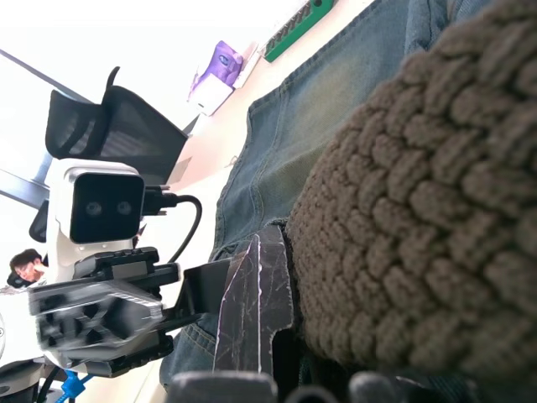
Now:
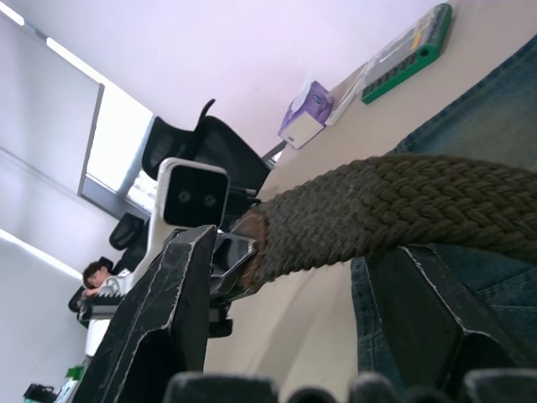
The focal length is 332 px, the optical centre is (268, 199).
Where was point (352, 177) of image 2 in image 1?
moved
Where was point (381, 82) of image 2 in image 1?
[281, 37]
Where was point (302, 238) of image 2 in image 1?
moved
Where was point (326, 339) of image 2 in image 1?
hidden
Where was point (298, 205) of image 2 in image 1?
moved
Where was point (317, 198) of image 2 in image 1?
moved
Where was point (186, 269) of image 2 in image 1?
on the gripper
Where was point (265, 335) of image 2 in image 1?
hidden
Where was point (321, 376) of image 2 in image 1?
hidden
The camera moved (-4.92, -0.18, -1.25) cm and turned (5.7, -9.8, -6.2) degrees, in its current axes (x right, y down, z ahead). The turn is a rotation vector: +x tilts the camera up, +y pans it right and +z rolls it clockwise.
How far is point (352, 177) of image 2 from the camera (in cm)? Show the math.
Match in image 1: it moved, so can't triangulate
Estimated depth ≈ 8.4 cm
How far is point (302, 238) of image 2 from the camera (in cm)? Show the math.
Match in image 1: it moved, so can't triangulate
Estimated depth ≈ 8.7 cm
